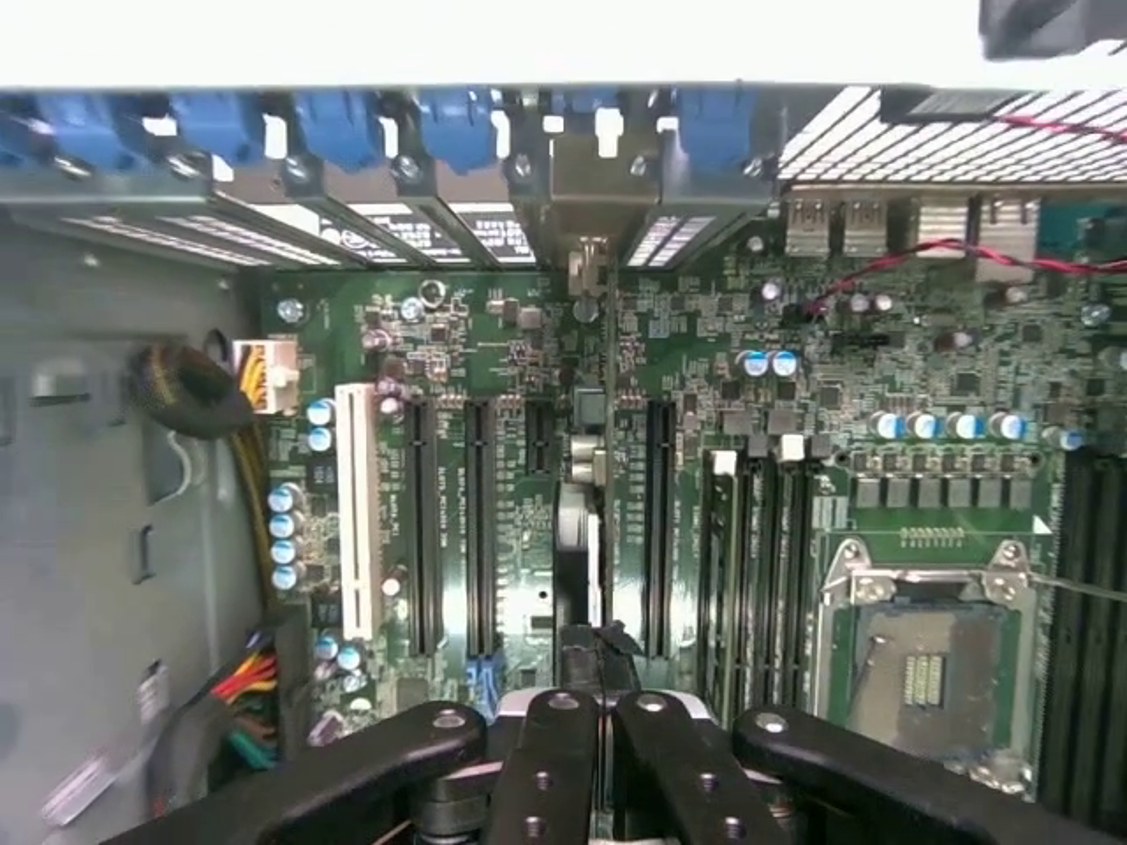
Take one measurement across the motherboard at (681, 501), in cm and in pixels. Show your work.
Actual size ≈ 27.4 cm
Endpoints: (272, 472), (1057, 528)
Apparent size = sqrt((1057 - 272)^2 + (528 - 472)^2) = 787 px
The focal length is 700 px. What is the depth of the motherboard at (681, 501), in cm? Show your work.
Distance from the camera = focal length * actual size / apparent size = 700 * 27.4 / 787 = 24.4 cm
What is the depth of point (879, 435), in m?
0.232
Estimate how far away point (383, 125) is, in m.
0.117
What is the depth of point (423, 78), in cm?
8.2
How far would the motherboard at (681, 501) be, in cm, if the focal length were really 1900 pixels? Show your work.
Distance from the camera = focal length * actual size / apparent size = 1900 * 27.4 / 787 = 66.1 cm
